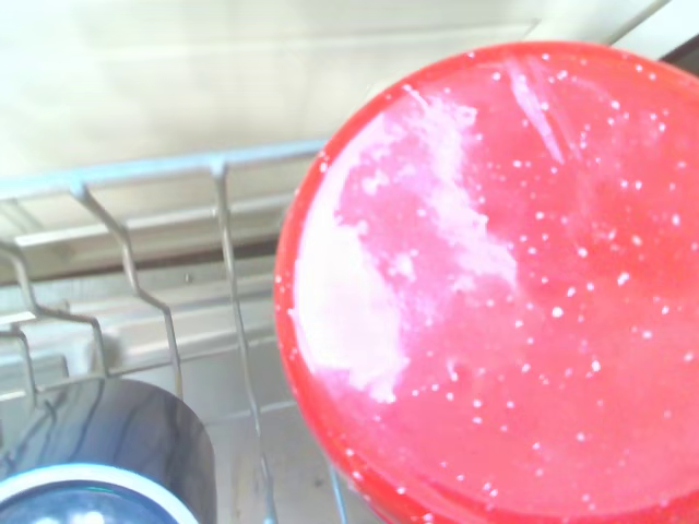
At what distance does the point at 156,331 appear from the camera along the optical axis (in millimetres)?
588

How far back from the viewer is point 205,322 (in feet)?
1.998

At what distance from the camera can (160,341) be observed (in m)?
0.588
